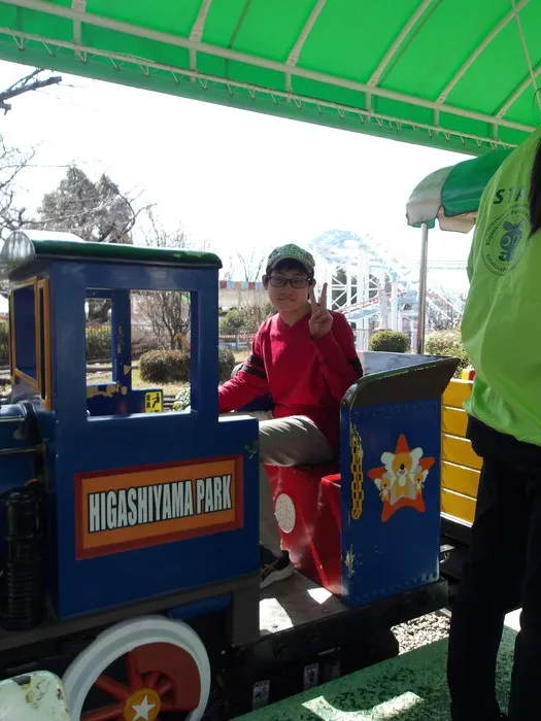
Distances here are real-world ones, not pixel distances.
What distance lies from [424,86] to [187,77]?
1537mm

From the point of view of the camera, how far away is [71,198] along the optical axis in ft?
60.8

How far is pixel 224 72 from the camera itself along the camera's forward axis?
3.15 metres

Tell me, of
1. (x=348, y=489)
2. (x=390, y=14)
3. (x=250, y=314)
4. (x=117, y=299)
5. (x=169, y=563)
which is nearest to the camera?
(x=169, y=563)

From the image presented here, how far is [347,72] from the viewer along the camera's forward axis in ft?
11.4

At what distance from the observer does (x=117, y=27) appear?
9.14 ft

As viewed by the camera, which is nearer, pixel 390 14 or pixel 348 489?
pixel 348 489

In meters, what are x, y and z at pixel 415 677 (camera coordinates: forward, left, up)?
(2.15, -0.52, -1.13)

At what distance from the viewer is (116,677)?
5.96 ft

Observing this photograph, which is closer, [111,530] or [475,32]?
[111,530]

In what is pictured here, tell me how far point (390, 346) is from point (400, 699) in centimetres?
1155

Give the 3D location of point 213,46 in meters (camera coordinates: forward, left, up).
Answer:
(3.04, 0.29, 1.58)

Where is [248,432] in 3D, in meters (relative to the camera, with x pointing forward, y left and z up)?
(1.89, 0.07, -0.23)

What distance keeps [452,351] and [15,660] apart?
34.2ft

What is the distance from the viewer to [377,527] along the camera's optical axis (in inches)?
87.0

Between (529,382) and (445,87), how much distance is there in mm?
2972

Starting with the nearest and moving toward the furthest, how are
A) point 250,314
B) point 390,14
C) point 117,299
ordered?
point 117,299
point 390,14
point 250,314

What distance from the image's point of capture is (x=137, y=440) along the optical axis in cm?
169

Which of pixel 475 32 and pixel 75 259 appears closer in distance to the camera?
pixel 75 259

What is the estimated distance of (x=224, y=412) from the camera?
9.38 ft

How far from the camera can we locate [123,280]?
167cm

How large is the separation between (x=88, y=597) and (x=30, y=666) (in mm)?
217

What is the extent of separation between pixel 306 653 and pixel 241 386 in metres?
1.21
